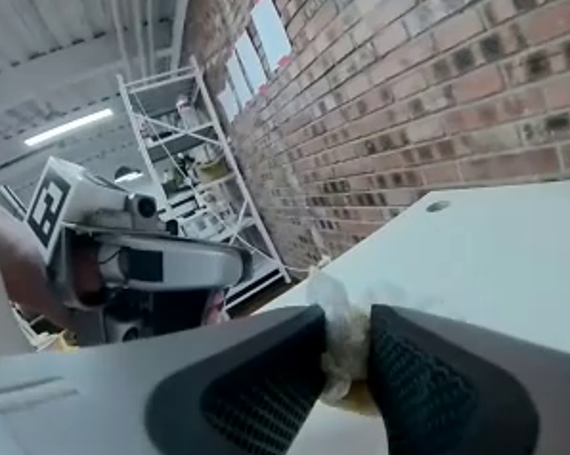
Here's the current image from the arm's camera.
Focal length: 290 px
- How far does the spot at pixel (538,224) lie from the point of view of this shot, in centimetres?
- 33.4 centimetres
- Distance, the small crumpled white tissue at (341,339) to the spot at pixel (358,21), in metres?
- 0.797 metres
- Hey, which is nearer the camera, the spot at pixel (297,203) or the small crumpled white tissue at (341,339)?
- The small crumpled white tissue at (341,339)
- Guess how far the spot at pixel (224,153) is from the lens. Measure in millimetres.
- 2267 millimetres
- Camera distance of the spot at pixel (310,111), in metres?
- 1.042 metres
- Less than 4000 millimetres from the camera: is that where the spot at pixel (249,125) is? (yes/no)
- Yes
